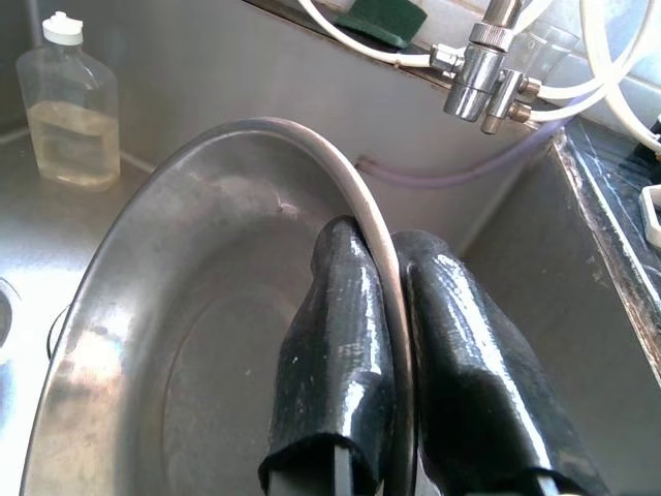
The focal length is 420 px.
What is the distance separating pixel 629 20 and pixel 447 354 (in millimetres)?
374

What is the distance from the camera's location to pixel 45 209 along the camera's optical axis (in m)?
0.418

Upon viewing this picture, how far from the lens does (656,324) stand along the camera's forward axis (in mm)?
166

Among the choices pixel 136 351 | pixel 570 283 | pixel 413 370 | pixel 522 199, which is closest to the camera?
pixel 413 370

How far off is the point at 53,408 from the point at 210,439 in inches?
3.10

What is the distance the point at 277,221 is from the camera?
0.521 ft

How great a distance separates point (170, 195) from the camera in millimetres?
177

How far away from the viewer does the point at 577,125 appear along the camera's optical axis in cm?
36.1

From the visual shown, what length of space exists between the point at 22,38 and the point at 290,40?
0.288 metres

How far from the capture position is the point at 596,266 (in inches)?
8.39

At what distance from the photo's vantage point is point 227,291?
177mm

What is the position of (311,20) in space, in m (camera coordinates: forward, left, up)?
(0.366, 0.018, 0.192)

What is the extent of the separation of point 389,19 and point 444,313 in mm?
381

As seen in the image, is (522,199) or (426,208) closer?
(522,199)

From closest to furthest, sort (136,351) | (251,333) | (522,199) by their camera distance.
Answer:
(251,333) → (136,351) → (522,199)

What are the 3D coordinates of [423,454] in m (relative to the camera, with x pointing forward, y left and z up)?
(0.064, -0.014, -0.033)

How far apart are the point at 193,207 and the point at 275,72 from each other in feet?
0.867

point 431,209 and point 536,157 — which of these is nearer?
point 536,157

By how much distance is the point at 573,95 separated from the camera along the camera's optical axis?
26.0cm

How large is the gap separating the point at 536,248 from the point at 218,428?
230 millimetres

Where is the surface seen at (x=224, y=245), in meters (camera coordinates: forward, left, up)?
(0.179, 0.046, -0.003)

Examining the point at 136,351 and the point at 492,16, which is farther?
the point at 492,16

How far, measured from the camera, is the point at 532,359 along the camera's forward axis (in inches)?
2.40
